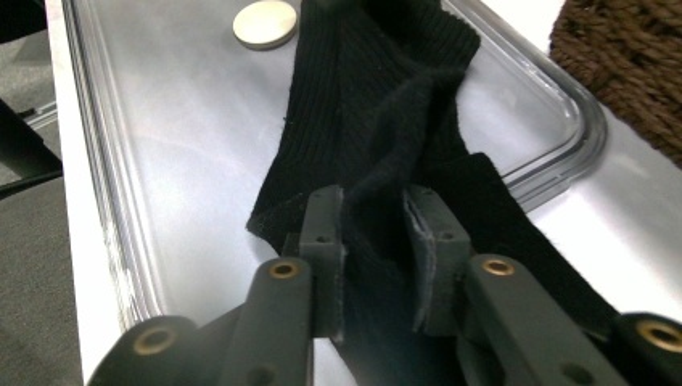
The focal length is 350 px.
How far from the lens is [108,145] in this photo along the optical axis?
165mm

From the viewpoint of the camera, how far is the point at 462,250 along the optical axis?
71 mm

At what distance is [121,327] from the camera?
12.3 cm

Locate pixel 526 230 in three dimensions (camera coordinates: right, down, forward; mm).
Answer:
(53, 11, 98)

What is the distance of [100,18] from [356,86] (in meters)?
0.18

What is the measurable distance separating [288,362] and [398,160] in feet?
0.22

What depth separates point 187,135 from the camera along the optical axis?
162mm

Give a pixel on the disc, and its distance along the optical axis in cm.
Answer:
[264, 23], 18.8 cm

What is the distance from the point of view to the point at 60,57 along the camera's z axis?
0.651ft

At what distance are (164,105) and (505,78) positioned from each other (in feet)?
0.54

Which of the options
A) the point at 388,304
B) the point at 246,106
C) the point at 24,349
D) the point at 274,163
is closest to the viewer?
the point at 388,304

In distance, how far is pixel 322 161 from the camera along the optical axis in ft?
0.42

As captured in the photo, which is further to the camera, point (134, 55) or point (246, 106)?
point (134, 55)

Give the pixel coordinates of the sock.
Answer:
(386,127)

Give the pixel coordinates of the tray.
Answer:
(161, 161)

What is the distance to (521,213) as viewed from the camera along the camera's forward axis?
101mm

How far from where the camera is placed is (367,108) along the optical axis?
132 millimetres

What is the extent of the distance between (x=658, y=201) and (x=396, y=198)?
0.348ft

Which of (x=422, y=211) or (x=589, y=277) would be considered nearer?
(x=422, y=211)

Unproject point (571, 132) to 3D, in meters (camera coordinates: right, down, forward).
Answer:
(0.094, -0.024, 0.141)

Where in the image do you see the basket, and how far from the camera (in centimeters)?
(628,73), 13.3 centimeters
